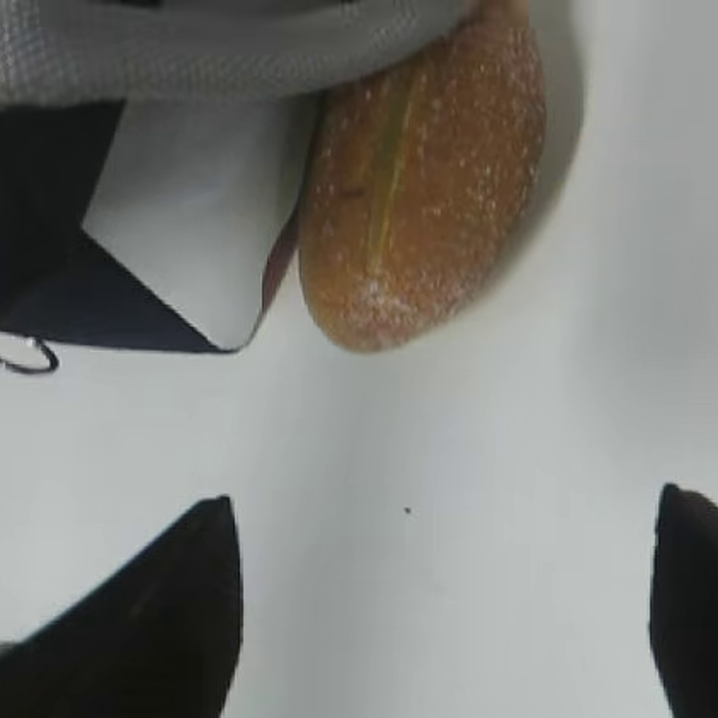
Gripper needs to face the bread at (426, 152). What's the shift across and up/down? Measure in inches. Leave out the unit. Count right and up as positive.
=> [-0.1, 1.4]
